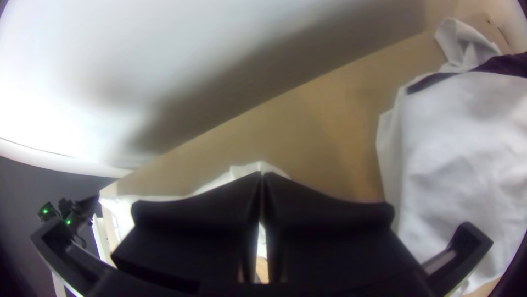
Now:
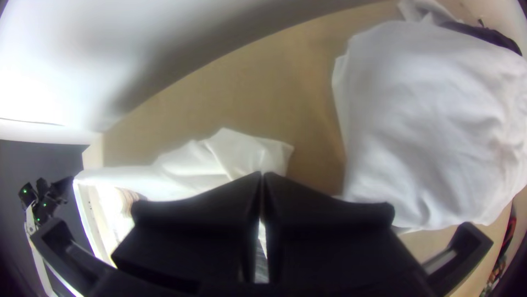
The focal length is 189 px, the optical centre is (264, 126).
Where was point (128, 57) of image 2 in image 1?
[143, 100]
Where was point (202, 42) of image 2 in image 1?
[221, 84]
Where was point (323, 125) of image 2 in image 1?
[366, 194]
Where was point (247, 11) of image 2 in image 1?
[268, 49]
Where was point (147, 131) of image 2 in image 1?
[167, 188]
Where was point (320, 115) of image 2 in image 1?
[363, 183]
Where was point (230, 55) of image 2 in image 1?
[256, 111]
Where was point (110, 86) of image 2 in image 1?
[127, 127]
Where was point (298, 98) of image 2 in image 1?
[338, 164]
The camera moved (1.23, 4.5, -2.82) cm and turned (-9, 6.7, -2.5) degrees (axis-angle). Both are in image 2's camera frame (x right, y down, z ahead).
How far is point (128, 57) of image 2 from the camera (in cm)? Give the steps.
Same point in image 1: (143, 100)
Lens distortion: too large to triangulate
Depth ≈ 41.0 cm
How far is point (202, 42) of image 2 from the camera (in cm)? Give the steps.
Same point in image 1: (221, 84)
Lens distortion: too large to triangulate
Depth ≈ 47.6 cm
